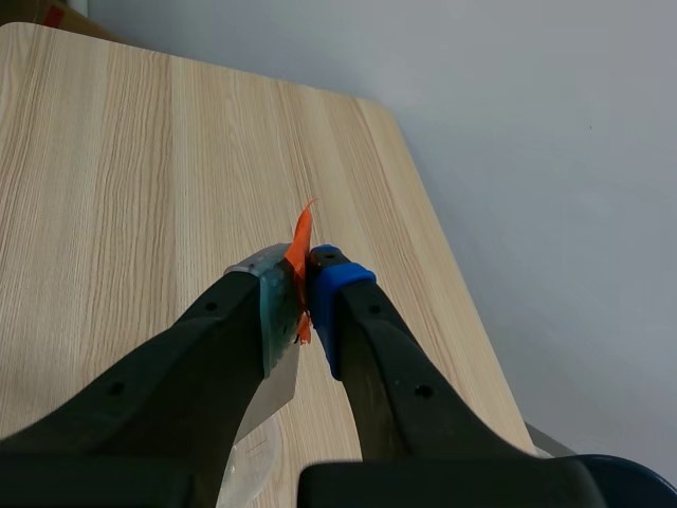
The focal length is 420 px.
Query: How far into the scene is the surface at (479, 412), counting from the camera? Answer in a sentence.
Result: The surface at (479, 412) is at a depth of 49.6cm.
Query: What's the distance to the surface at (408, 24) from the camera position? Answer in a sentence.
Result: The z-distance from the camera to the surface at (408, 24) is 68.5cm.
Query: Camera-to-surface at (243, 78) range? Answer in a sentence.
Result: From the lens, the surface at (243, 78) is about 66.7cm away.
Query: quick check: the surface at (490, 112) or the surface at (510, 295) closer to cam? Answer in a sentence.
Result: In the depth comparison of the surface at (490, 112) and the surface at (510, 295), the closer one is the surface at (490, 112).
Query: From where this photo was taken, how far away is the surface at (358, 36)? Answer in a sentence.
Result: The camera sees the surface at (358, 36) at a depth of 72.4cm.
Query: Could you tell me how far apart the surface at (479, 412) and the surface at (601, 173) really are? Answer in a sentence.
Result: The 3D distance between the surface at (479, 412) and the surface at (601, 173) comes to 50.4cm.
